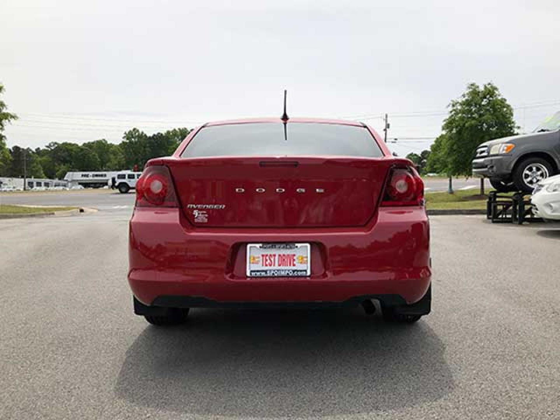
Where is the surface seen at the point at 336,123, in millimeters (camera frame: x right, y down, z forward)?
(458, -698, 4672)

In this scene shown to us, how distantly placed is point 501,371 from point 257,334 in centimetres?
170

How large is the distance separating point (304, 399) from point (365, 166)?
143cm

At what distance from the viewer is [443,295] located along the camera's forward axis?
557cm

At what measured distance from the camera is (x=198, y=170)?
3.56 m

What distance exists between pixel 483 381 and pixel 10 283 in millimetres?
5252

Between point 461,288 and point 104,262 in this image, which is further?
point 104,262

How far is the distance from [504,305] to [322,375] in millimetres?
2449

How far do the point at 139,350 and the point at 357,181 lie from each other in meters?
1.85

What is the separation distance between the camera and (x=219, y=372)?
135 inches

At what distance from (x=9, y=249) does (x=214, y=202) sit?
736 cm

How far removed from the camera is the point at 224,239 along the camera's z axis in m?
3.45

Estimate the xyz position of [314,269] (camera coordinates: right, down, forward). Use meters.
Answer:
(0.20, 0.36, 3.44)

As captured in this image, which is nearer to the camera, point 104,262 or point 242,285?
point 242,285

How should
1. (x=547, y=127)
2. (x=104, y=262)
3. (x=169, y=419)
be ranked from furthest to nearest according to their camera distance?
(x=547, y=127) → (x=104, y=262) → (x=169, y=419)

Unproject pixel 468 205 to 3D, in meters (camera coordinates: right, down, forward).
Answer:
(6.33, -0.14, 19.33)

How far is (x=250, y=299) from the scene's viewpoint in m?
3.49

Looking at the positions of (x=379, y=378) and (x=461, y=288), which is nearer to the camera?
(x=379, y=378)

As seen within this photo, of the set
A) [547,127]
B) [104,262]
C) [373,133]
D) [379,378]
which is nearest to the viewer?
[379,378]

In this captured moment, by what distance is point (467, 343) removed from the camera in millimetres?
4016

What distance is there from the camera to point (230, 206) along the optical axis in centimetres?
352

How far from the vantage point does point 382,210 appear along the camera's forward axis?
3.57 m

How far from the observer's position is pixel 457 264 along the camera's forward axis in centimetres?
738
